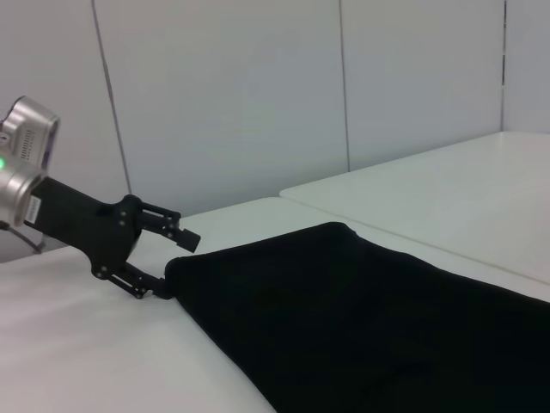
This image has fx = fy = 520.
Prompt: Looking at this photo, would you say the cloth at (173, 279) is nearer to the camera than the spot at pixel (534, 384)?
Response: No.

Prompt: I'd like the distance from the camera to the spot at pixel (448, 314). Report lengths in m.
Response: 0.424 m.

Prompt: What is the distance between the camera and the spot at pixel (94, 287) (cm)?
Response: 55.7 cm.

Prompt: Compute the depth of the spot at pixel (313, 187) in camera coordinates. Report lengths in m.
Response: 0.871 m.

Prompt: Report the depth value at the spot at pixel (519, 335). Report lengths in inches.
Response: 15.2 in.

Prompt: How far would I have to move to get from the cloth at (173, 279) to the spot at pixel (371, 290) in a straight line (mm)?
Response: 199 mm.

